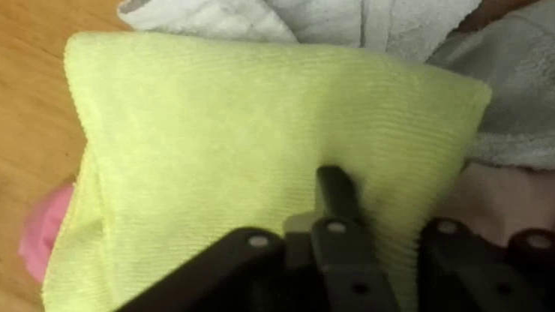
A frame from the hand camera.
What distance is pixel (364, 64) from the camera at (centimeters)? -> 16.6
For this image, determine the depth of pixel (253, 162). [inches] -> 7.2
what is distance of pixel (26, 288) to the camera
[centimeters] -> 35.3
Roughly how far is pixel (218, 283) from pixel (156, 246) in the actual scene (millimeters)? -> 103
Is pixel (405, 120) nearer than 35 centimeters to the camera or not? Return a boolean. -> true
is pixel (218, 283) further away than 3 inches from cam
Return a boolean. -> true
